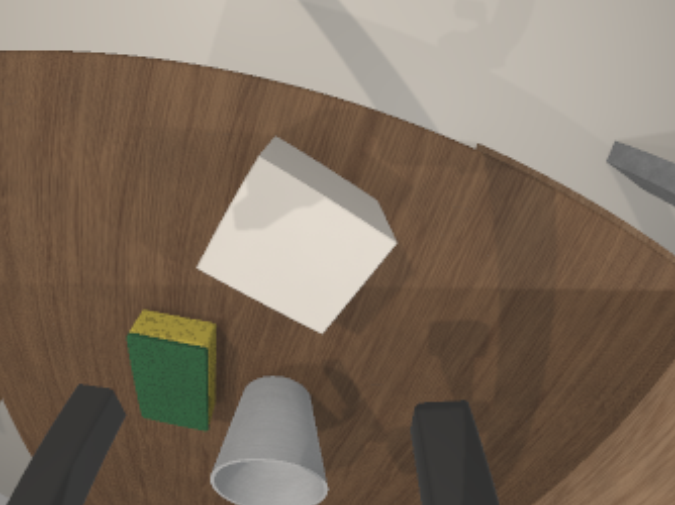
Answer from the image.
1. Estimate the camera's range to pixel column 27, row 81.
18.2 cm.
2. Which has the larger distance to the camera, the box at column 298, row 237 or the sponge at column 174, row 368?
The sponge.
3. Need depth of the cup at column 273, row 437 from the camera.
23.6 cm.
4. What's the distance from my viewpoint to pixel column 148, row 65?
19.3 cm.
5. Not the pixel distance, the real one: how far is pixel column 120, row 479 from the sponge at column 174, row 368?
33.9 cm.
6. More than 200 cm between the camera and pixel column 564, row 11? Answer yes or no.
No.
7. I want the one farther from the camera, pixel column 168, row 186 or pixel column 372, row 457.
Pixel column 372, row 457.
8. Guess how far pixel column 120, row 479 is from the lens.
39.7 cm.
